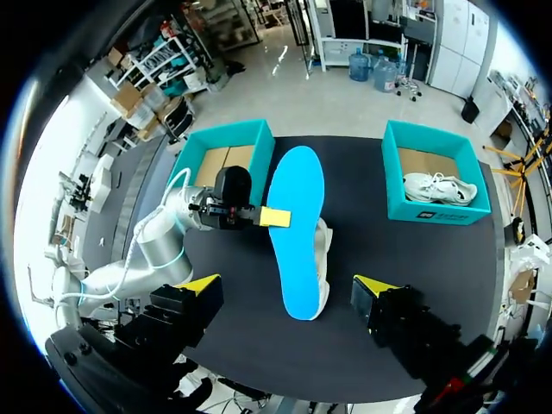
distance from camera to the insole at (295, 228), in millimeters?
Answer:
247 mm
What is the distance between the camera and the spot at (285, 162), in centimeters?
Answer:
27.5 cm
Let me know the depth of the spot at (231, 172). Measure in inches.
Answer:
11.6 in
